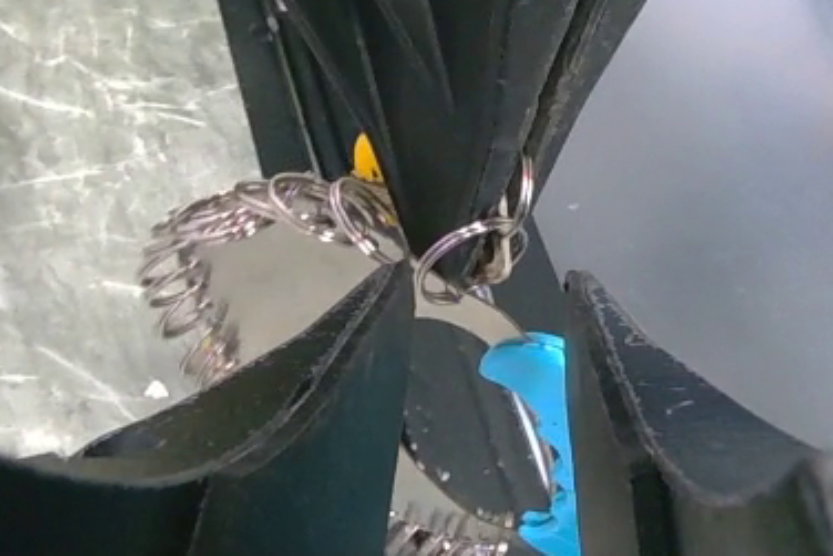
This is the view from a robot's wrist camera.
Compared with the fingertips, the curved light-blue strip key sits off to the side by 0.7cm right.
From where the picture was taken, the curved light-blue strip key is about 17.8cm away.
